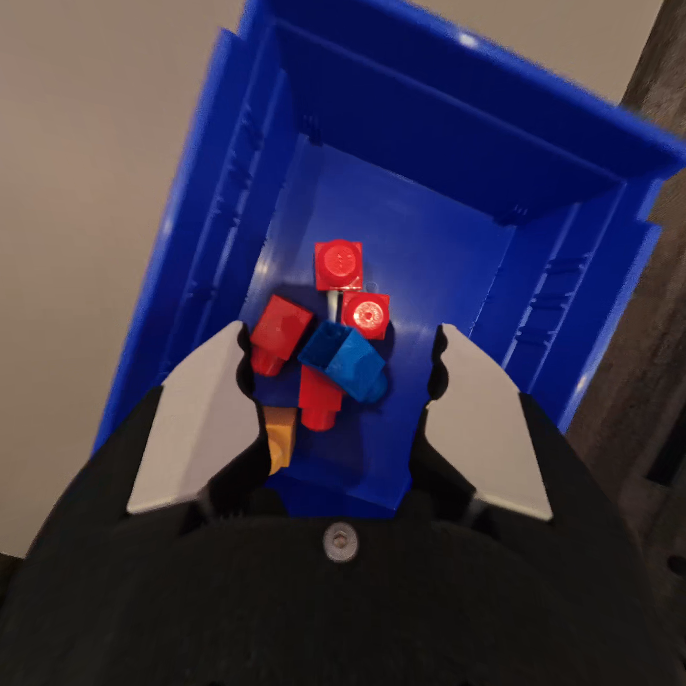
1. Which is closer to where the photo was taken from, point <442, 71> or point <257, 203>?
point <442, 71>
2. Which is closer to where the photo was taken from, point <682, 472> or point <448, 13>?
point <448, 13>
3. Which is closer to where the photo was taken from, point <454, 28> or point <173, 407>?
point <173, 407>
